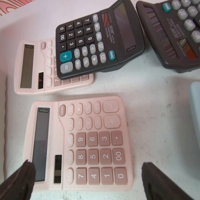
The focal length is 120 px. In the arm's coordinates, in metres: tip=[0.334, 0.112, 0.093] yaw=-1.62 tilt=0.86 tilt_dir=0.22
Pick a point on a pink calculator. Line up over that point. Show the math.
Pink calculator: pixel (88, 143)
Spot straight below the gripper: (106, 161)
Error right in the picture ≈ -0.025 m
Error up in the picture ≈ 0.022 m
Picture right, in the arm's axes = (cos(yaw), sin(yaw)) = (cos(-1.62), sin(-1.62)) = (-0.049, -0.999)
Picture up, in the arm's axes = (-sin(yaw), cos(yaw)) = (0.999, -0.049)
Move = error right × picture right + error up × picture up = -0.025 × (-0.049, -0.999) + 0.022 × (0.999, -0.049) = (0.023, 0.024) m
Target = tip + move = (0.334, 0.112) + (0.023, 0.024) = (0.357, 0.136) m
Length of the move = √(0.023² + 0.024²) = 0.033 m
Lined up before moving (within 0.02 m)? 0.033 ≥ 0.02, so no
